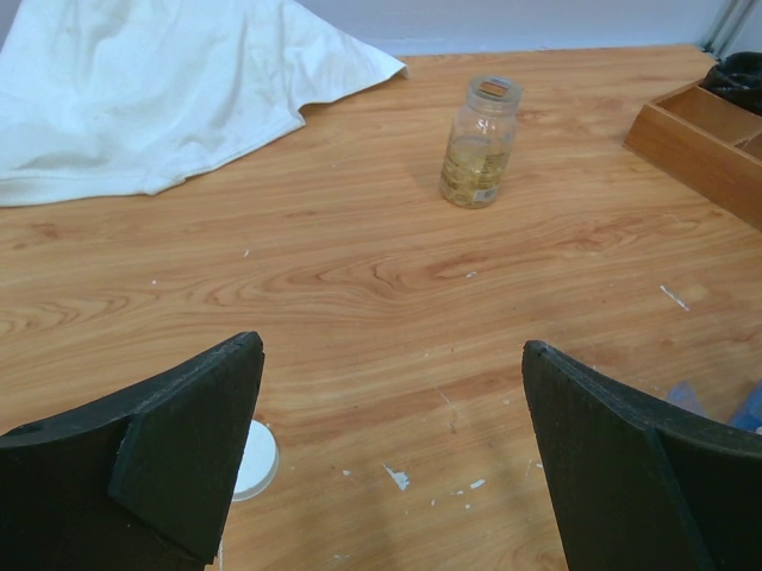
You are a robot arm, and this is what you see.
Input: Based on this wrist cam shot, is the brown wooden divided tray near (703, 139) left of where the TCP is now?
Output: no
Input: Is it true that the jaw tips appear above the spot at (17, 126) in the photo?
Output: no
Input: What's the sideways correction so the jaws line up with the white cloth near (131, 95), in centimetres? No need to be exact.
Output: left by 23
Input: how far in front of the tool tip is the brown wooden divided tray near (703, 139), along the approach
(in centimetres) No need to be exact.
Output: 30
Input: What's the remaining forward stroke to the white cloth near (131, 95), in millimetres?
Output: 293
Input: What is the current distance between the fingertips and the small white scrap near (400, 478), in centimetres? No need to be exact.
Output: 13
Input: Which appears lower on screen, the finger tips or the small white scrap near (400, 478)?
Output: the small white scrap near (400, 478)
